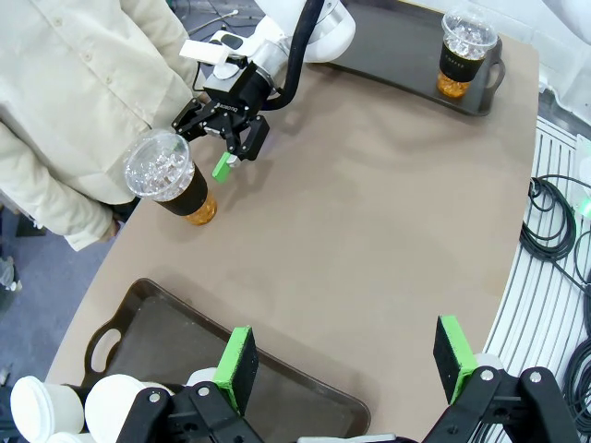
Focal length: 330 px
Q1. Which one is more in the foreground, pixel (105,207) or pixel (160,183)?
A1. pixel (160,183)

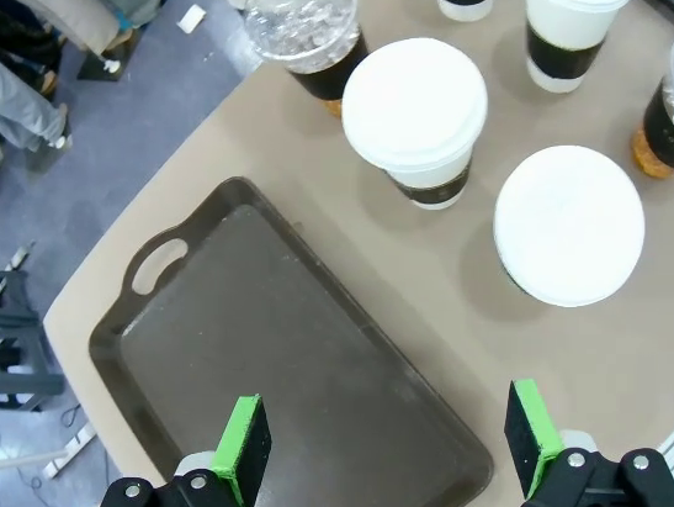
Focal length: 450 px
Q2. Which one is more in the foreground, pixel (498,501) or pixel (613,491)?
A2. pixel (613,491)

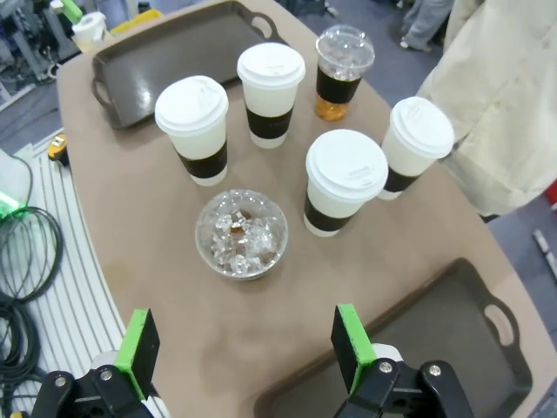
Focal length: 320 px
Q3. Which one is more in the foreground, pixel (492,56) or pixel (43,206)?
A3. pixel (492,56)

